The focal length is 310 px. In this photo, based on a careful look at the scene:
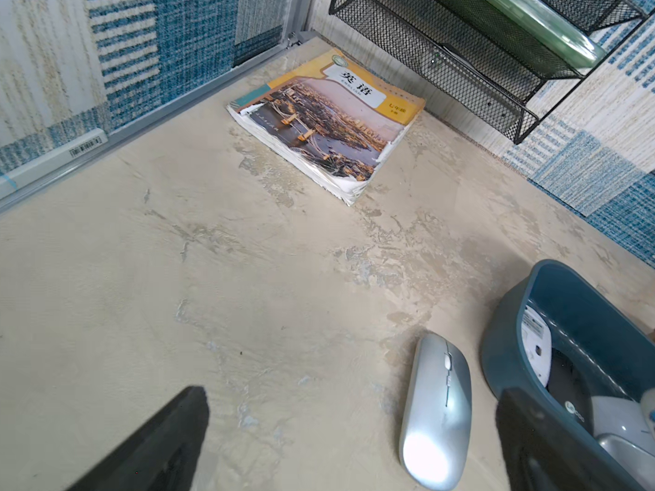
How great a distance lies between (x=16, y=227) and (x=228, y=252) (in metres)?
0.14

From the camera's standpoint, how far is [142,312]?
0.24 meters

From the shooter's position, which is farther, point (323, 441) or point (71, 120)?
point (71, 120)

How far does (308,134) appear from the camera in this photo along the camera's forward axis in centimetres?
36.6

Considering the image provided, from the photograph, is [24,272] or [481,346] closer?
[24,272]

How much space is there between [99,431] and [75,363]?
0.140 feet

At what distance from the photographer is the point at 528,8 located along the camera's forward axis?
0.954 feet

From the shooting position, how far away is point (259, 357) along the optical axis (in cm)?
24.6

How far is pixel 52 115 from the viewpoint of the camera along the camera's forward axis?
0.989 ft

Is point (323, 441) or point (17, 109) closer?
point (323, 441)

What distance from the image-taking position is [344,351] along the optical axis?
0.27 m

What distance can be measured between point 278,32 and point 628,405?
68.2 centimetres

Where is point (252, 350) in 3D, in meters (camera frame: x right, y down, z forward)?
(-0.055, 0.073, 0.247)

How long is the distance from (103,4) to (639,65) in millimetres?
633

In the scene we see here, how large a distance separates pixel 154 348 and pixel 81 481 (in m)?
0.18

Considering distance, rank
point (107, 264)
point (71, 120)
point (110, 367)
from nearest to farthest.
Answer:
1. point (110, 367)
2. point (107, 264)
3. point (71, 120)

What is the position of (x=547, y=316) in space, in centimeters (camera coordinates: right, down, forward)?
(25.4, 7.6, 34.0)

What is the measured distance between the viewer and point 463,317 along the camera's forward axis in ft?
1.05

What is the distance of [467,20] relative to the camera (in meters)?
0.42

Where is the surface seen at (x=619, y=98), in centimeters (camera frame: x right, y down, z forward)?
(43.0, -20.3, 40.5)

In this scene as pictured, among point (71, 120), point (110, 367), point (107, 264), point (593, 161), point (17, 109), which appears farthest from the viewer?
point (593, 161)

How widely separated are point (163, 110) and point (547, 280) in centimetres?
49.0

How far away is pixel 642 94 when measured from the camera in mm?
392
